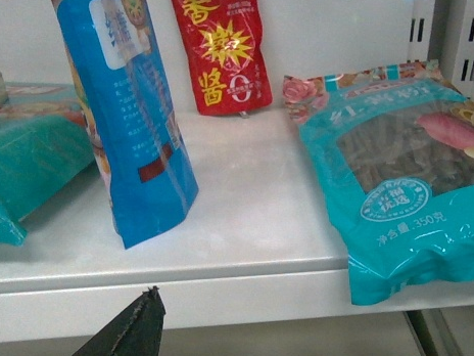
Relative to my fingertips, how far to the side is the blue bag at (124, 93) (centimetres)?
left 9.9 centimetres
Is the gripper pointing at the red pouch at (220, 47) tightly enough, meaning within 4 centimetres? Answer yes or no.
no
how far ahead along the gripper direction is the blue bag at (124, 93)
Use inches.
approximately 5.9 inches
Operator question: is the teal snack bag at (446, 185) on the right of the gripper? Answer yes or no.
yes
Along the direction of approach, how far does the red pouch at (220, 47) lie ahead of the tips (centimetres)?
approximately 43.5 centimetres
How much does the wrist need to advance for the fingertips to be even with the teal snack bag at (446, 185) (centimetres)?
approximately 14.6 centimetres
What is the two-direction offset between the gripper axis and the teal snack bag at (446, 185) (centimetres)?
right 8.5 centimetres; down 3.9 centimetres
